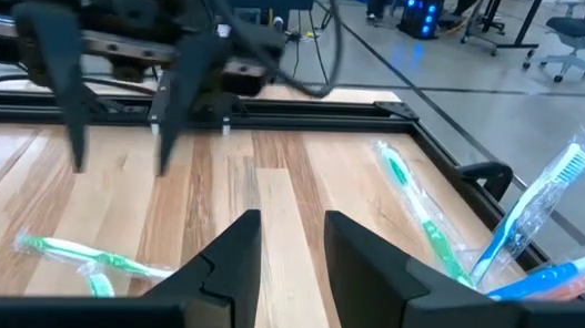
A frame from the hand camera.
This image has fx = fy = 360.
### how much to move the arm left or right and up or down so it lines up with the green-bristled toothbrush @ column 60, row 248
Report lengths in centimetres.
Left: 20.6 centimeters, down: 14.7 centimeters

### Would moving the gripper 12 centimeters in its pointing direction leave it still before the green-bristled toothbrush @ column 60, row 248? Yes or no?
Yes

